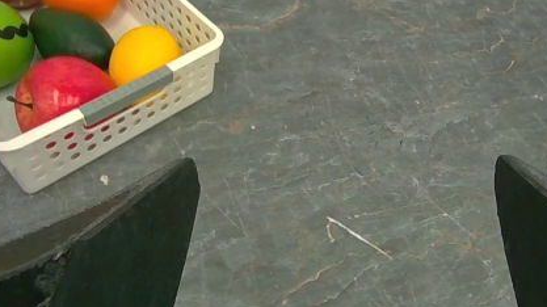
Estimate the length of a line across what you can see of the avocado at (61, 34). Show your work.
Physical size ≈ 8.1 cm
Edges: (30, 29), (114, 45)
Apparent size = √((114 − 30)² + (45 − 29)²) = 86 px
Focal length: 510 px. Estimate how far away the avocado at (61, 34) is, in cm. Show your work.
Depth = focal length × physical size ÷ apparent size = 510 × 8.1 ÷ 86 = 48.0 cm
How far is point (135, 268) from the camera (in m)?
0.105
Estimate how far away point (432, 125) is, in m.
0.570
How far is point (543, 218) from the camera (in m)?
0.111
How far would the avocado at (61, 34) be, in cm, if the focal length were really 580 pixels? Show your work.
Depth = focal length × physical size ÷ apparent size = 580 × 8.1 ÷ 86 = 54.6 cm
